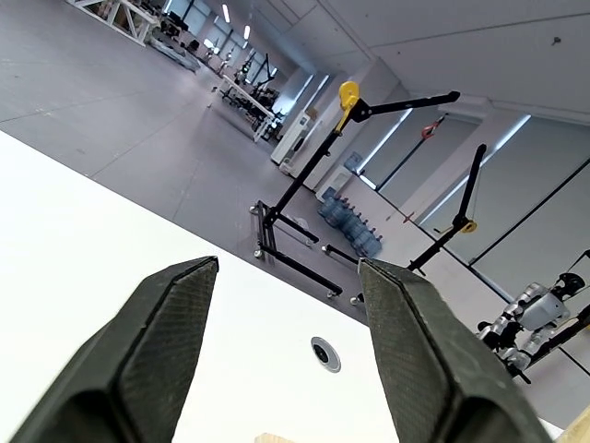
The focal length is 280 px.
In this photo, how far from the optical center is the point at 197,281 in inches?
3.35

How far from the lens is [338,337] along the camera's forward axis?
19.11 inches

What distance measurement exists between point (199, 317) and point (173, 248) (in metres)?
0.324

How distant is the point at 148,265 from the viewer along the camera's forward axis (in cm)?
33.1

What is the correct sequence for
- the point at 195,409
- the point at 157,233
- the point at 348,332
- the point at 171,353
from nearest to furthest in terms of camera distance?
the point at 171,353, the point at 195,409, the point at 157,233, the point at 348,332

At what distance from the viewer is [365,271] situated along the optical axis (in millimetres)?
97

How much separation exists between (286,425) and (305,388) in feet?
0.198

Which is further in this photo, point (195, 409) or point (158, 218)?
point (158, 218)

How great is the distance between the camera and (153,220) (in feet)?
1.315

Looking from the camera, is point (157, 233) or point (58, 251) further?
point (157, 233)

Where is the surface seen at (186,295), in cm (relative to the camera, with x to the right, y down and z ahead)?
(-3.0, 1.5, 7.7)

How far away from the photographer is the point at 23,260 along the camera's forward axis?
240 mm

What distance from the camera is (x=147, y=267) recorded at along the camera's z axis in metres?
0.327

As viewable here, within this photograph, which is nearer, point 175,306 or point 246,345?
point 175,306

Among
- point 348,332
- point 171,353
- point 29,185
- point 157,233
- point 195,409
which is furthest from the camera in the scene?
point 348,332

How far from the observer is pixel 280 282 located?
500mm

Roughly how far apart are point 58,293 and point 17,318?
37 millimetres

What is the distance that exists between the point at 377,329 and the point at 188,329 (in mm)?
55

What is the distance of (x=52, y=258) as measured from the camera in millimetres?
259

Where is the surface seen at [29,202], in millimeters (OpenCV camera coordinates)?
(-276, -41, 289)

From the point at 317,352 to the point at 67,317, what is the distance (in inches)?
11.87

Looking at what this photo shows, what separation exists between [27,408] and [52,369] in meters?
0.029

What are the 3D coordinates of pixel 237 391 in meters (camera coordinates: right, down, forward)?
(-0.057, 0.148, 0.277)
